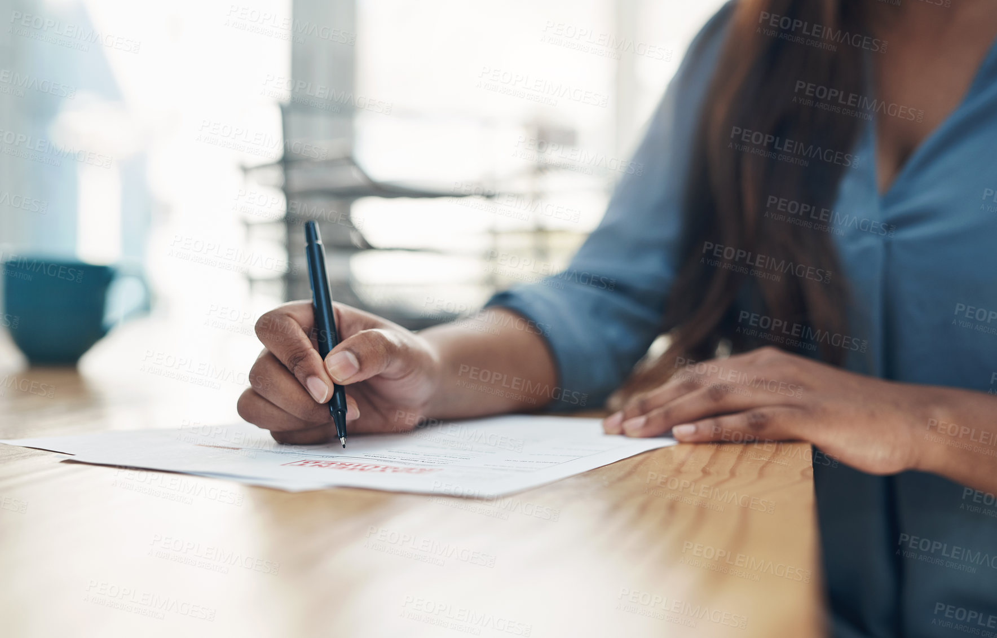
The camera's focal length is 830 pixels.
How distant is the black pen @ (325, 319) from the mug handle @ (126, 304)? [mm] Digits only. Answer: 413
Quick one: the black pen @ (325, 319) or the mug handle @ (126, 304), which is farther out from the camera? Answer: mug handle
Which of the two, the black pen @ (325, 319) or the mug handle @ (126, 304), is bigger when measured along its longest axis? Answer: black pen
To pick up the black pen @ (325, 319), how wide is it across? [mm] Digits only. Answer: 11
